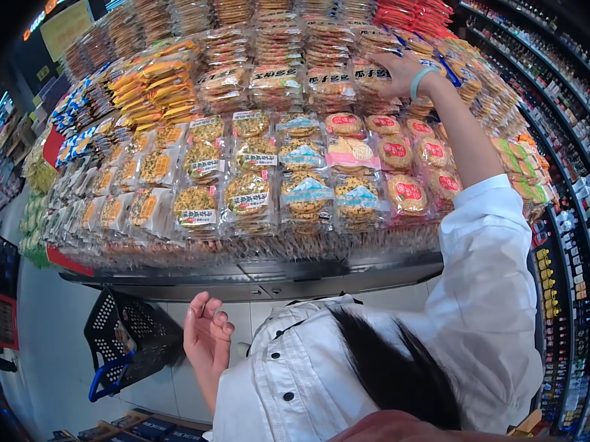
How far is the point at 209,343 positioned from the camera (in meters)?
0.309

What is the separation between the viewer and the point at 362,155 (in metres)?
0.377

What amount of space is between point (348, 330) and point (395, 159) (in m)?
0.307

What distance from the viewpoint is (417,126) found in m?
0.423

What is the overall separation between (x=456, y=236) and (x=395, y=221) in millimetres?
130

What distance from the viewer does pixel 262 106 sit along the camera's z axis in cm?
41.4

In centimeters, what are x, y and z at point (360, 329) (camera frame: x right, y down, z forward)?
(7.1, 11.8, 22.2)

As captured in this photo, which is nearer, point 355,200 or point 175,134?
point 355,200

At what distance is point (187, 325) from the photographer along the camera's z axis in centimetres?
28.5

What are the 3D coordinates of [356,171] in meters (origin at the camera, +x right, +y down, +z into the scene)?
(0.108, -0.089, 0.386)

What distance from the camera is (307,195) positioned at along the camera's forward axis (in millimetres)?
344

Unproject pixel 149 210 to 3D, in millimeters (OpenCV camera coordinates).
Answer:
(-242, -22, 322)

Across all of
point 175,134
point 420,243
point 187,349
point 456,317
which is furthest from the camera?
point 420,243

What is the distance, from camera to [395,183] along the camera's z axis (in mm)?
343

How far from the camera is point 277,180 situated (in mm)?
370

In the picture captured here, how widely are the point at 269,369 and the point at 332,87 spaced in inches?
18.17

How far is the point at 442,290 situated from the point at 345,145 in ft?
0.940

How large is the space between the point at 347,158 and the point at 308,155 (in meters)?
0.069

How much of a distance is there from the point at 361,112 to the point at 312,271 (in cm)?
52.0

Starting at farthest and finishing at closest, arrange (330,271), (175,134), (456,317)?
(330,271)
(175,134)
(456,317)

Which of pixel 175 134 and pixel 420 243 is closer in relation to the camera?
pixel 175 134

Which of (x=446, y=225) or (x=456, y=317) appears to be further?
(x=446, y=225)

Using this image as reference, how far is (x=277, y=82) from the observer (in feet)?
1.168
